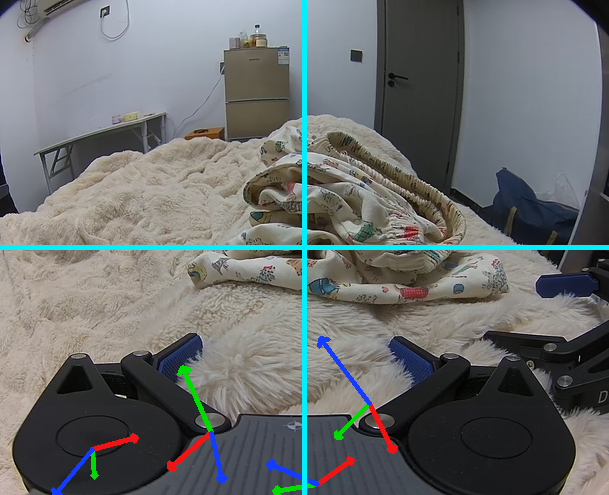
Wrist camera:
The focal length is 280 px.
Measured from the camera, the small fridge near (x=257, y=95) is 1.4m away.
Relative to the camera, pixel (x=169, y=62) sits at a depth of 1.5m.
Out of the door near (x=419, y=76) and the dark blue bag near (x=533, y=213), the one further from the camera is the door.
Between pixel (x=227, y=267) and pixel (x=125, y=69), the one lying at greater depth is pixel (x=125, y=69).
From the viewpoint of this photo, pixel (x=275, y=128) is 1.6m away.
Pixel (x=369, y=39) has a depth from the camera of 1.5m.
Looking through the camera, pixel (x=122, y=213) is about 0.6m away.
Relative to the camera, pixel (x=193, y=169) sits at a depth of 1.0m.
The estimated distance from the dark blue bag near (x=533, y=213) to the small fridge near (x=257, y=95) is 1.6m.
